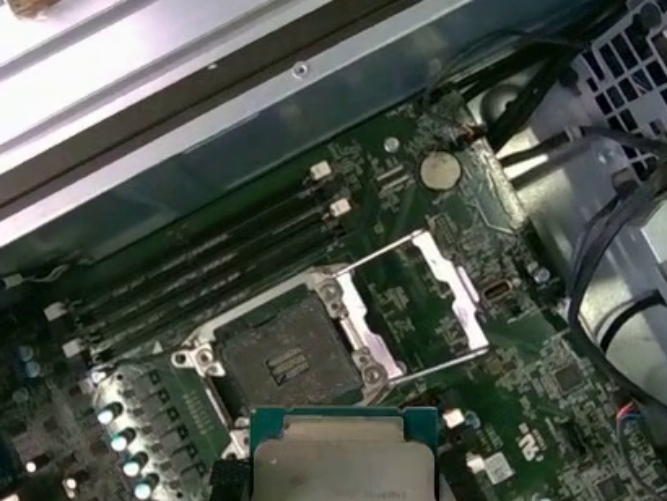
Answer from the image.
Check which of point column 233, row 173 and point column 41, row 181 is farther from the camera. Answer: point column 233, row 173
Check which of the cpu cover located at column 422, row 304 and point column 444, row 496 is farther from the camera. Answer: cpu cover located at column 422, row 304
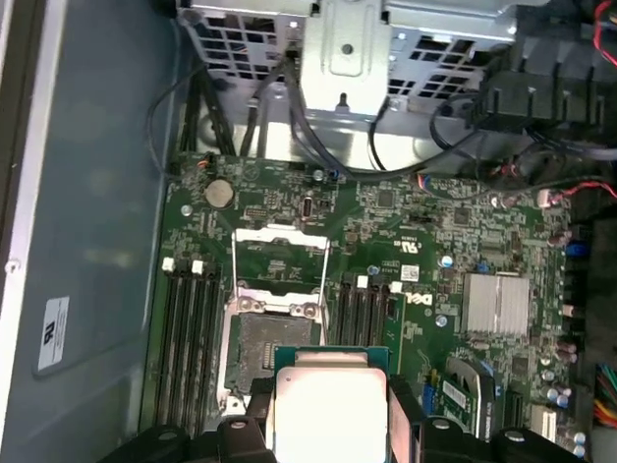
Check which of the cpu cover located at column 280, row 254 and point column 67, row 148 is farther from the camera. Answer: cpu cover located at column 280, row 254
Check which of point column 607, row 43 and point column 420, row 384 is farther from the camera. Answer: point column 420, row 384
